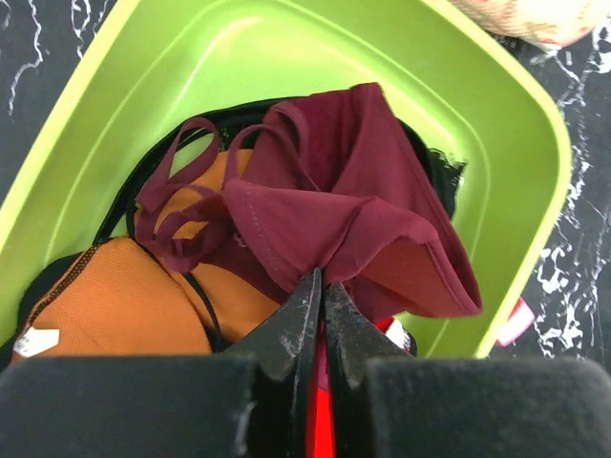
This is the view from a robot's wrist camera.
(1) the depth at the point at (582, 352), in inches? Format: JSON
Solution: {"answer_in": 14.1}
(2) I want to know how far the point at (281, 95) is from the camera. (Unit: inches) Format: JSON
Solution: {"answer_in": 11.5}
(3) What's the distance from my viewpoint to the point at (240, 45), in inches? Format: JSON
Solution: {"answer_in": 11.3}
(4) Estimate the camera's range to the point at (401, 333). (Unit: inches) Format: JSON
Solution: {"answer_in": 10.3}
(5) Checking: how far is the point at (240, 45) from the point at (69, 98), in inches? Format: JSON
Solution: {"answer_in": 4.8}
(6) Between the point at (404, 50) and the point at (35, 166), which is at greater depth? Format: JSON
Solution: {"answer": "point at (404, 50)"}
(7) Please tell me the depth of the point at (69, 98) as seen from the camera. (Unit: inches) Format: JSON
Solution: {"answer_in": 8.3}
